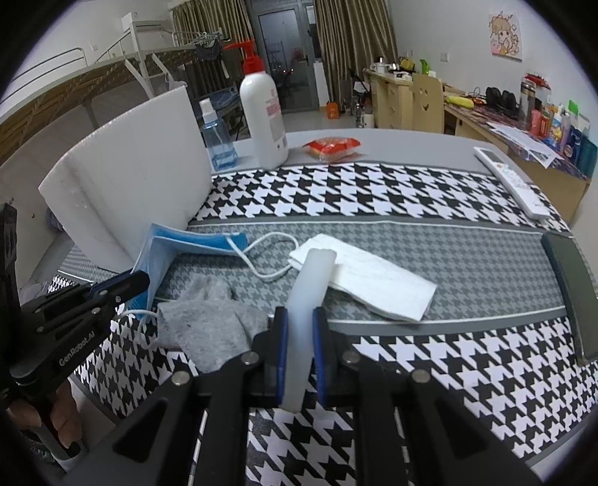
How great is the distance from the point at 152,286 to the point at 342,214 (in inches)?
7.63

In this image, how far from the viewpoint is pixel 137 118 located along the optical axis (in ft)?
0.480

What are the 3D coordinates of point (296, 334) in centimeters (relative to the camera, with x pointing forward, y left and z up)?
(11.3, 0.1, -4.1)

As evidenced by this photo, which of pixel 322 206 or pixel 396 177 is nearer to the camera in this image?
pixel 322 206

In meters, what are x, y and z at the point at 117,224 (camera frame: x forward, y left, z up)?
(0.153, 0.160, 0.027)

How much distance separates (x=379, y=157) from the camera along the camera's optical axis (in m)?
0.297

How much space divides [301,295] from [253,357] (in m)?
0.057

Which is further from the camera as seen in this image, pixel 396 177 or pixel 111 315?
pixel 396 177

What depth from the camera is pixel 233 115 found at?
282.7cm

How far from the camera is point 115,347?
15.4 cm

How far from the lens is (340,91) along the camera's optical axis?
8.821ft

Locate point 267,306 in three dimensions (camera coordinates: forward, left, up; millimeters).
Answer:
(166, 24, -39)

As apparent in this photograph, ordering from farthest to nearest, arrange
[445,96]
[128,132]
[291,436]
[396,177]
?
[445,96] → [396,177] → [128,132] → [291,436]

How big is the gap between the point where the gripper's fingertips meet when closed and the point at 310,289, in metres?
0.017

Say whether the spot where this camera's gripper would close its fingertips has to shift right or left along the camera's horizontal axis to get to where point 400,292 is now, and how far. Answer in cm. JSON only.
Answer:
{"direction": "right", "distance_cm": 6.5}

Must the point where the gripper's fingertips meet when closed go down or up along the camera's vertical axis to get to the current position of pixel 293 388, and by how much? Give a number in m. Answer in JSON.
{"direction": "down", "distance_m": 0.029}

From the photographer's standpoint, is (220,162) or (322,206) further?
(220,162)

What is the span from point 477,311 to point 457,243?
7.1cm

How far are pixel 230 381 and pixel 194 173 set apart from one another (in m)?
0.259

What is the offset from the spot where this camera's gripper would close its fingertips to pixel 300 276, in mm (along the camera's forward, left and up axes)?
(15, 0, 23)

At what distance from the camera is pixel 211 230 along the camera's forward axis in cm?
24.1

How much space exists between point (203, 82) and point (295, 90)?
1538 millimetres

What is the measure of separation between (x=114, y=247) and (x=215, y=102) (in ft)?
10.909

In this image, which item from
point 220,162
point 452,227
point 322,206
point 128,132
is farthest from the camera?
point 220,162

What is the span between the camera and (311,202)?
244mm

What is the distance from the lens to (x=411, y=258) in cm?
17.4

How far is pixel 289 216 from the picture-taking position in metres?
0.234
